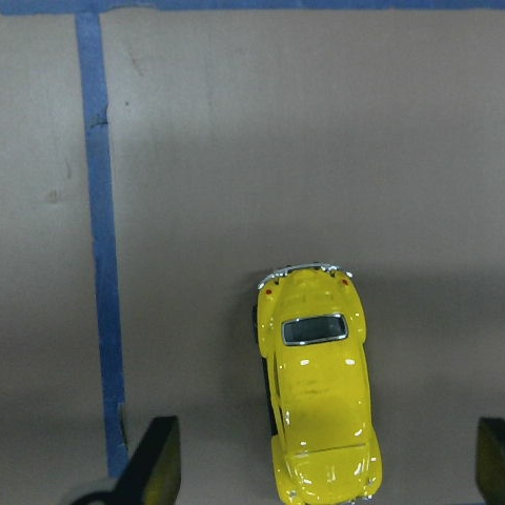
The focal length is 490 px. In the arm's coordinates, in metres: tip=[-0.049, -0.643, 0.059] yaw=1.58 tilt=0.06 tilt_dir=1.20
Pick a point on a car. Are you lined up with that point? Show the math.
Car: pixel (309, 326)
Spot straight below the gripper: (312, 389)
Gap right in the image ≈ 0.000 m
Gap up in the image ≈ 0.024 m
Image right, in the arm's axes = (cos(yaw), sin(yaw)) = (cos(1.58), sin(1.58)) = (-0.009, 1.000)
Image up, in the arm's axes = (-sin(yaw), cos(yaw)) = (-1.000, -0.009)
Move = gap right × image right + gap up × image up = 0.000 × (-0.009, 1.000) + 0.024 × (-1.000, -0.009) = (-0.024, 0.000) m
Target = tip + move = (-0.049, -0.643) + (-0.024, 0.000) = (-0.073, -0.643) m
Length of the move = √((-0.024)² + 0.000²) = 0.024 m
Lined up (within 0.02 m)? 0.024 ≥ 0.02, so no
